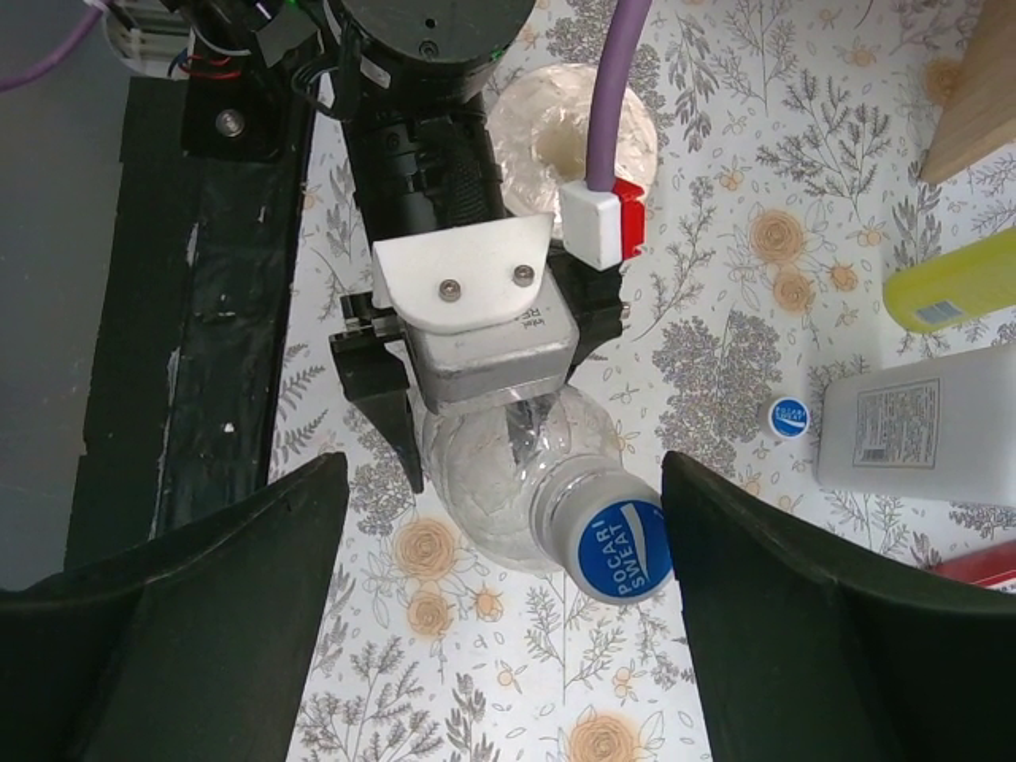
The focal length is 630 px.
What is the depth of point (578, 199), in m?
0.154
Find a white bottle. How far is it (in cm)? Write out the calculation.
Location: (926, 429)
Edges: (916, 364), (916, 496)
Apparent size = 496 - 364 = 132 px
Physical size ≈ 7.0 cm
Distance from the camera = focal length * physical size / apparent size = 630 * 7.0 / 132 = 33.4 cm
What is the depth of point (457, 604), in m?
0.407
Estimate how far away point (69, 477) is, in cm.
40.8
